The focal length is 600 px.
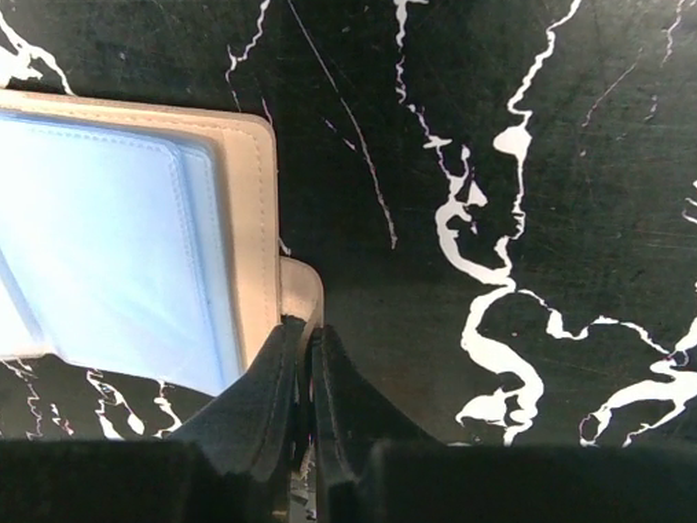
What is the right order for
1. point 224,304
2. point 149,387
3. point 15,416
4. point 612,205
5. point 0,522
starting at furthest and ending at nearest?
1. point 15,416
2. point 149,387
3. point 224,304
4. point 612,205
5. point 0,522

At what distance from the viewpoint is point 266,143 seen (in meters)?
0.129

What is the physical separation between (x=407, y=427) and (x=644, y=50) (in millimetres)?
76

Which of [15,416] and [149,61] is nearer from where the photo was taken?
[149,61]

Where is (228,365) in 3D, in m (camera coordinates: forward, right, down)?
(0.182, -0.037, 0.032)

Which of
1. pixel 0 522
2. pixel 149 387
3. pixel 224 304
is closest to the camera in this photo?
pixel 0 522

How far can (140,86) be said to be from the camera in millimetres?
125

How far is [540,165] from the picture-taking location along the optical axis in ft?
0.408

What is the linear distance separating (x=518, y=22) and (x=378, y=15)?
0.96 inches

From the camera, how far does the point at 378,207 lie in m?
0.139

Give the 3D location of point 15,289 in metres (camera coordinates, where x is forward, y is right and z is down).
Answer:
(0.175, -0.102, 0.009)

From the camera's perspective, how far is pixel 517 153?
0.404 ft

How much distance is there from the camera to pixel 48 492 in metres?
0.031

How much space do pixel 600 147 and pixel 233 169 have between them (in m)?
0.077

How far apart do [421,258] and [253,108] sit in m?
0.054

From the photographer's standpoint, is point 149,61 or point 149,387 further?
point 149,387

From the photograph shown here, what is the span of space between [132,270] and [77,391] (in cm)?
9.6

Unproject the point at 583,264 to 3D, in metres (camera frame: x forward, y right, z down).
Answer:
(0.141, 0.054, 0.001)

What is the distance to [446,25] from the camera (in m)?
0.107

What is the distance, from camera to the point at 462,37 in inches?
4.26

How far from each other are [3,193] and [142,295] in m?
0.045

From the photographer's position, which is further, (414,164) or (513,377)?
(513,377)

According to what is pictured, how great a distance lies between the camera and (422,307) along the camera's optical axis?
0.527 ft
